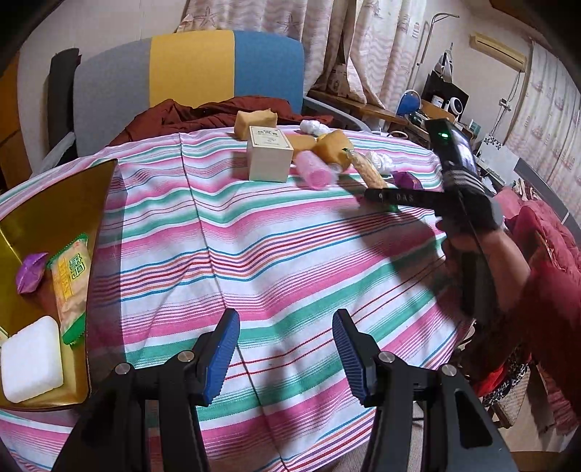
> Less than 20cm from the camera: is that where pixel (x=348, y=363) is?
Yep.
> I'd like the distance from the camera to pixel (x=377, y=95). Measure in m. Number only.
1.253
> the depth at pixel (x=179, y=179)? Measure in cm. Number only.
25.8
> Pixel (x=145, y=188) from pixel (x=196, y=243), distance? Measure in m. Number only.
0.136
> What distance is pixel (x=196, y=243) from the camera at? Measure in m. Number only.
0.191
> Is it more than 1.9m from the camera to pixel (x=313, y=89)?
Nope.
